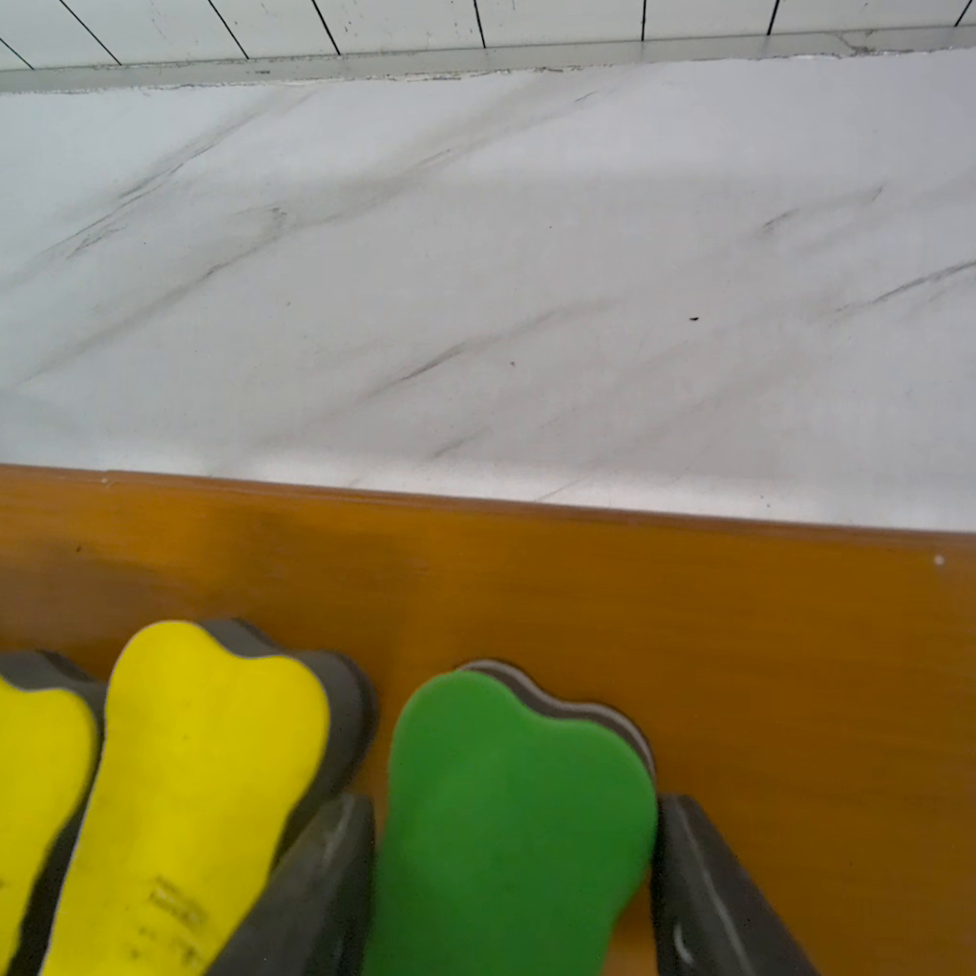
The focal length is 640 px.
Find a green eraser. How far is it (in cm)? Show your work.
Pixel: (526, 888)
Endpoints: (381, 845), (640, 878)
Size in pixels = sqrt((640 - 381)**2 + (878 - 845)**2) = 261 px
True size ~ 3.3 cm
Distance from the camera = focal length * true size / size in pixels = 640 * 3.3 / 261 = 8.1 cm
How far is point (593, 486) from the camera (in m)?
0.263
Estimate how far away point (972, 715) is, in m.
0.100
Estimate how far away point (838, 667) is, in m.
0.104
